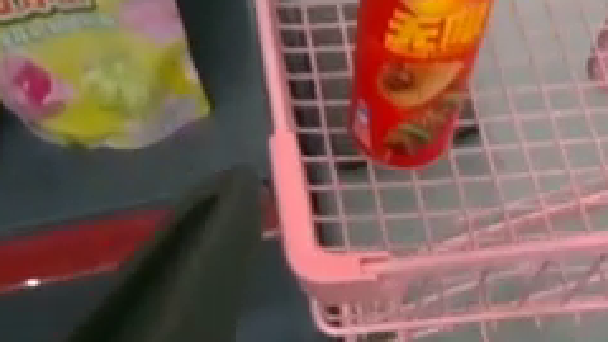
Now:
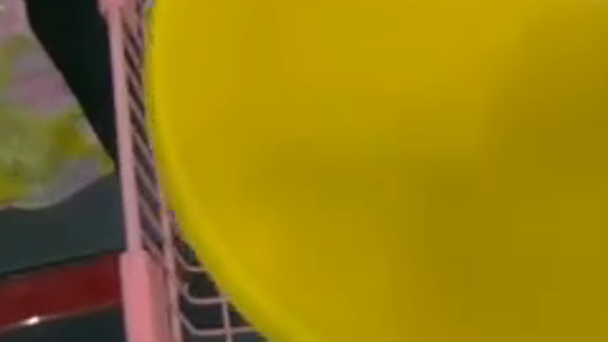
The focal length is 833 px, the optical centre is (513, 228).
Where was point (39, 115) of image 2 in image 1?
[147, 41]
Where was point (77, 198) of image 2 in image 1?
[170, 142]
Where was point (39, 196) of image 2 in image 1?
[134, 135]
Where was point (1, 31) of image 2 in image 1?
out of view
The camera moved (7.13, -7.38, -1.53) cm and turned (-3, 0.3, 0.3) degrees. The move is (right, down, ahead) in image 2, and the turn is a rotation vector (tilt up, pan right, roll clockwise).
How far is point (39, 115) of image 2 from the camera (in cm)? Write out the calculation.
Match in image 1: (147, 41)
Lens distortion: small
Corrected for the turn = (147, 41) rotated by (3, -0.3, -0.3) degrees = (136, -4)
Parallax in y = -4 - 115 = -119 px
Pixels from centre = -4 - 228 = -232 px
Depth = (focal length · move down - pixels from centre · move ahead) / parallax = (833 · (-7.38) - (-232) · (-1.53)) / (-119) = (-6147.54 - 354.96) / (-119) = -6502.5 / (-119) = 54.6 cm
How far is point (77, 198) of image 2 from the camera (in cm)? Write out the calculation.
Match in image 1: (170, 142)
Lens distortion: small
Corrected for the turn = (170, 142) rotated by (3, -0.3, -0.3) degrees = (162, 99)
Parallax in y = 99 - 198 = -99 px
Pixels from centre = 99 - 228 = -129 px
Depth = (focal length · move down - pixels from centre · move ahead) / parallax = (833 · (-7.38) - (-129) · (-1.53)) / (-99) = (-6147.54 - 197.37) / (-99) = -6344.91 / (-99) = 64.1 cm
